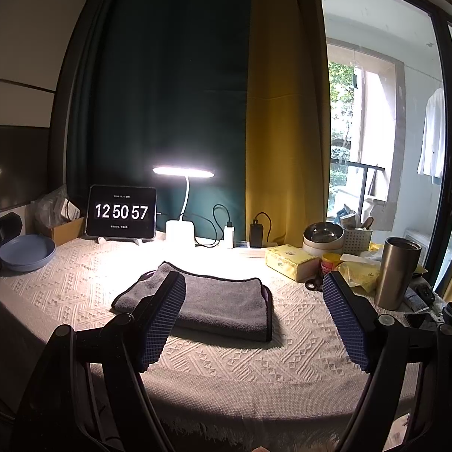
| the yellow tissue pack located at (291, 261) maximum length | 0.151m. |
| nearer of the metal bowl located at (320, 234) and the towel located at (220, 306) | The towel. |
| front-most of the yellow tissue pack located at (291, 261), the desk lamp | The yellow tissue pack. |
